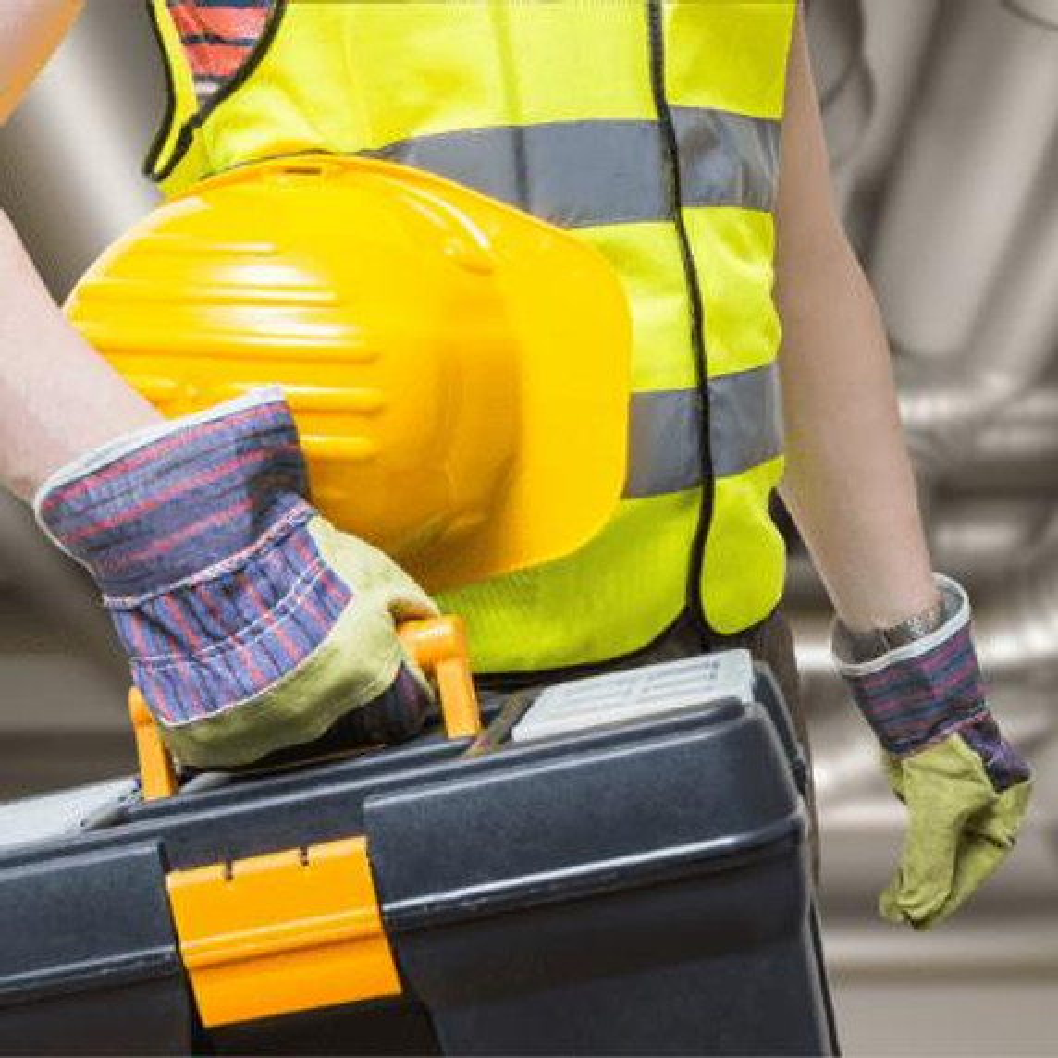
Q: How wide is the work glove at (239,589), so I know how far to open the claw, in feet?
A: Around 0.4 ft.
Q: The plaid glove cuff at (180,496): how long, in feet?
A: Around 0.4 ft.
Q: Compute the real length of the yellow hard hat. Give it in feet.
A: Around 0.9 ft.
